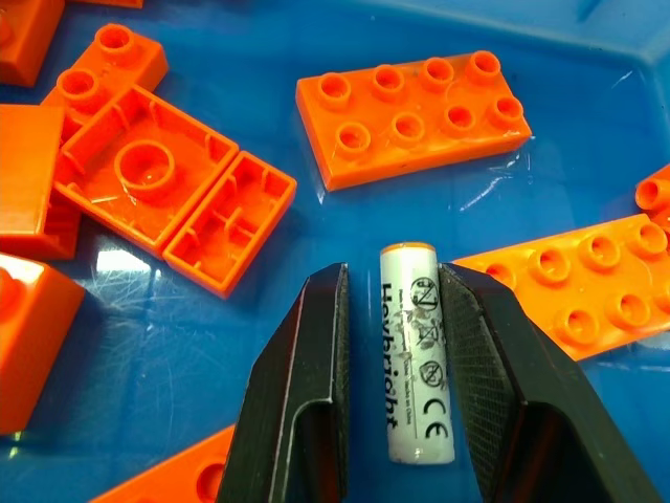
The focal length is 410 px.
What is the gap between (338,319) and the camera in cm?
7.2

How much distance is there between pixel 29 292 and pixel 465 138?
111 millimetres

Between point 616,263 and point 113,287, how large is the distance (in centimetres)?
12.7

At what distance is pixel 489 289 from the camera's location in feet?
0.253

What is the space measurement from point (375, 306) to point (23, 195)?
0.271 ft

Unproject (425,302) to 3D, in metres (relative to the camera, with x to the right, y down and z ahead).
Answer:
(0.022, 0.012, 0.096)

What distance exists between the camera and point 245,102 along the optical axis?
12.0 cm

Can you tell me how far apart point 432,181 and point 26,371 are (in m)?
0.107

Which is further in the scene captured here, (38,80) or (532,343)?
(38,80)

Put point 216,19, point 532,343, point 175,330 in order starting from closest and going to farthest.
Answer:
1. point 532,343
2. point 175,330
3. point 216,19

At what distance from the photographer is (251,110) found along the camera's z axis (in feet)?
0.390

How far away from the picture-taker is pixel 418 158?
4.46 inches

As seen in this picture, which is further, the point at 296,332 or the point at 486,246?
the point at 486,246

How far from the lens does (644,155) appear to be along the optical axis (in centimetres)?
13.7

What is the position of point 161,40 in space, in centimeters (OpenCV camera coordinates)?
(-5.0, -6.3, 12.3)

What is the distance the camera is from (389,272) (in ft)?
0.335

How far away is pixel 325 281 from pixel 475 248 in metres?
0.053

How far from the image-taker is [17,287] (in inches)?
3.04

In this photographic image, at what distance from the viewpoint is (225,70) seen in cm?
12.2

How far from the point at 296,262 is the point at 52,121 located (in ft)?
0.212

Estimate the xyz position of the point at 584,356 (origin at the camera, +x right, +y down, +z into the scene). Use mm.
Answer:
(62, 26, 100)

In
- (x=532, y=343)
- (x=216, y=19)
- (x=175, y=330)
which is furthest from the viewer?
(x=216, y=19)

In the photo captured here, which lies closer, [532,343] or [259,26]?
[532,343]
